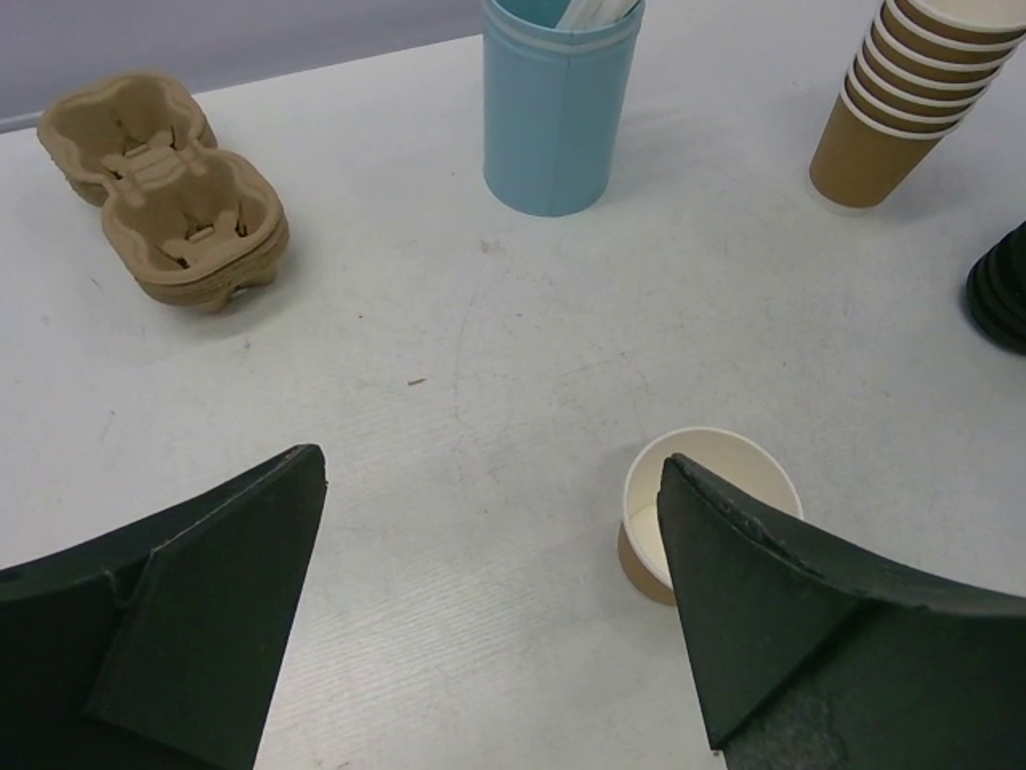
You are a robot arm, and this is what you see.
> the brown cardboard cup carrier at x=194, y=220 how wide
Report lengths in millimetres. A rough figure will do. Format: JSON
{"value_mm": 93}
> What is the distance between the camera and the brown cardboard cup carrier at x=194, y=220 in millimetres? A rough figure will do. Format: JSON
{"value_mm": 432}
